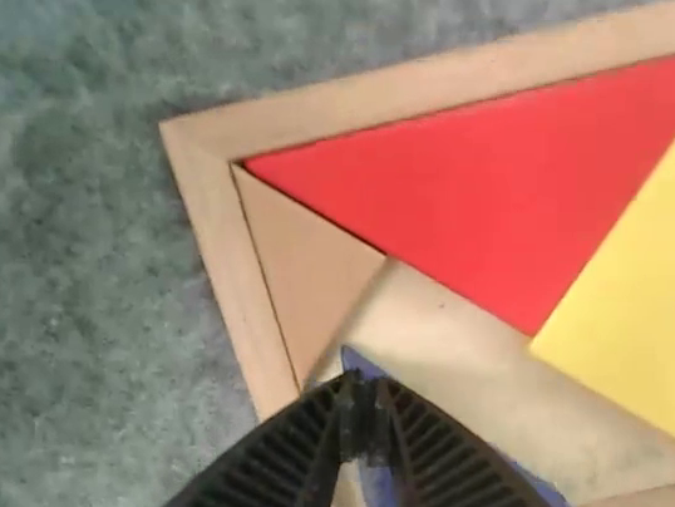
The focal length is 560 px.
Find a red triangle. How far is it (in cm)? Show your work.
Pixel: (494, 195)
Opposite edges: (489, 101), (543, 321)
Size in the image = √((543 − 489)² + (321 − 101)²) = 227 px
Real size ≈ 4.7 cm
Distance from the camera = focal length × real size / size in the image = 560 × 4.7 / 227 = 11.6 cm
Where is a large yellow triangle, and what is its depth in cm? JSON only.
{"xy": [651, 326], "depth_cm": 12.5}
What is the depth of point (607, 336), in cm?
12.4
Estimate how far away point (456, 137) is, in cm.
11.1
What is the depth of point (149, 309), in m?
0.12
